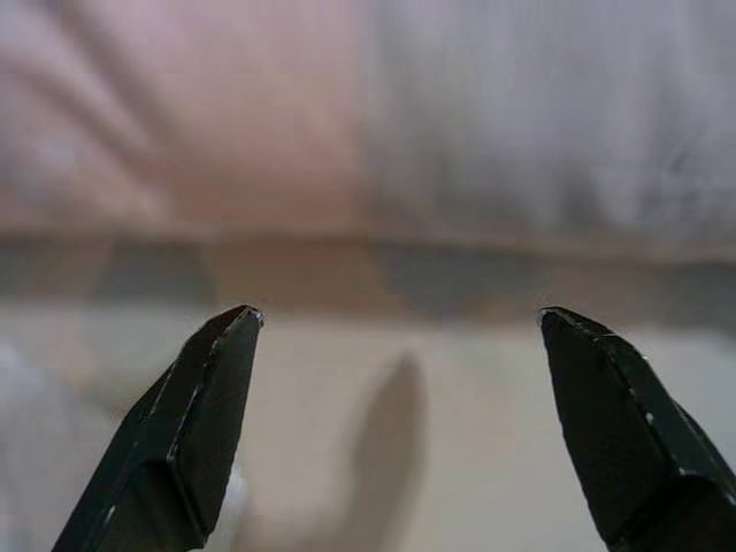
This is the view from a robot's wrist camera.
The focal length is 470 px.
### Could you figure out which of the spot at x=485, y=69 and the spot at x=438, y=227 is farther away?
spot at x=438, y=227

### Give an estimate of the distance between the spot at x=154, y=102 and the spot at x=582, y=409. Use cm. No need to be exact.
11

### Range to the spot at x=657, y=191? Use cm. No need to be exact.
11

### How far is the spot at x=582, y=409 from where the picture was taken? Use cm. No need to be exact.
9

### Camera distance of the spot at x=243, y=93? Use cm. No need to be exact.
10

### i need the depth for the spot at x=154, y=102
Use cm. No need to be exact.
11

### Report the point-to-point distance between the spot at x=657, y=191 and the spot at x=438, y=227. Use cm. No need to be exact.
5

